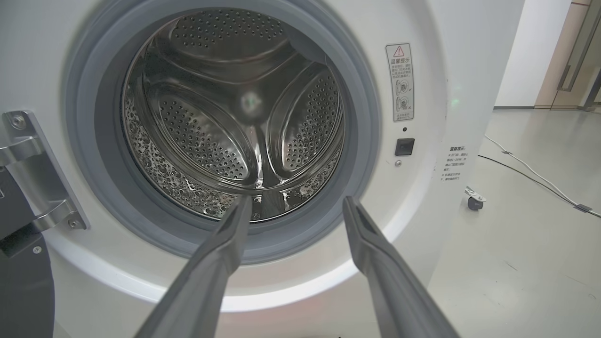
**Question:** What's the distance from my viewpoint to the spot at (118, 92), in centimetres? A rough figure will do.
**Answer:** The spot at (118, 92) sits about 24 centimetres away.

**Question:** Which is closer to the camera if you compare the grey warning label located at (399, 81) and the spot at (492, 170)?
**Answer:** The grey warning label located at (399, 81) is nearer the lens.

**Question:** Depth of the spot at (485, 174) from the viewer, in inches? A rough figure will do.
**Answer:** About 46 inches from the camera.

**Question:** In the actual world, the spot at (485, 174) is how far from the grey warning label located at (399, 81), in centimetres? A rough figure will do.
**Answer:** About 131 centimetres, straight-line.

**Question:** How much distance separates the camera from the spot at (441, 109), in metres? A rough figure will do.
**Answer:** The depth is 0.22 metres.

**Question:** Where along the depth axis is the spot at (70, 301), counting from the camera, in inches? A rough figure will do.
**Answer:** It's 10 inches away.

